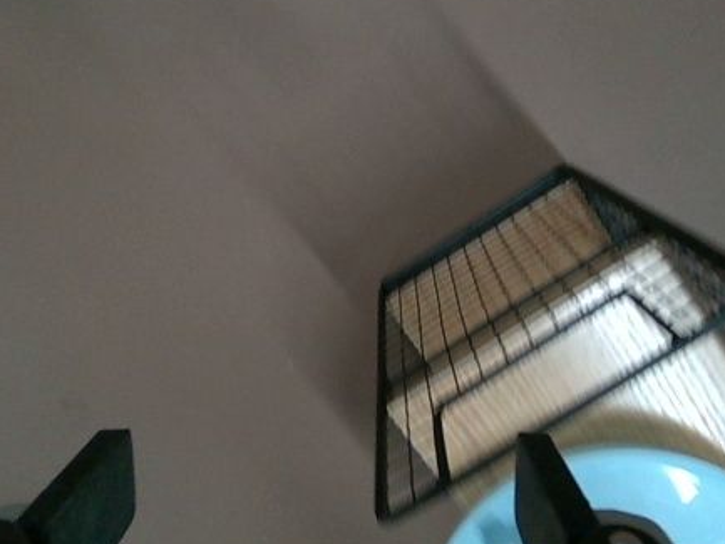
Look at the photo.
**Question:** I need to point straight at the pale blue plate at (715,518). How much left/right, how much up/down in cm?
**Answer:** Translate 18.5 cm right and 9.9 cm down.

**Question:** Distance from the jaw tips to the pale blue plate at (715,518) along the approach axis in cm?
**Answer:** Something like 15.0 cm.

